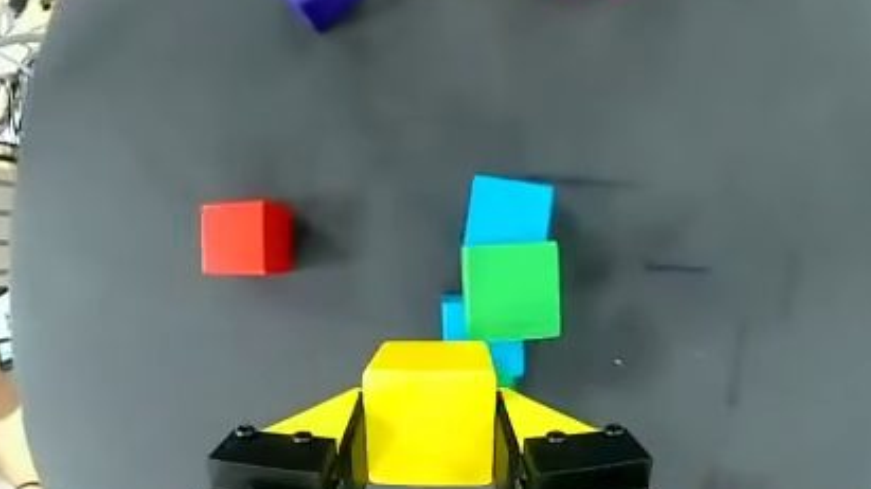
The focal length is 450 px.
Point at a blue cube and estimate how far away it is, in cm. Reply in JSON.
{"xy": [509, 210], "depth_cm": 16.4}
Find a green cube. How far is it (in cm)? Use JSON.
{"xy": [509, 278], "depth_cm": 13.4}
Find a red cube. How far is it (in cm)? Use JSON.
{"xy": [246, 236], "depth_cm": 16.7}
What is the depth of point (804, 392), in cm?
18.5
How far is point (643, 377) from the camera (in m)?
0.190
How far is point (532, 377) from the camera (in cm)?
19.2
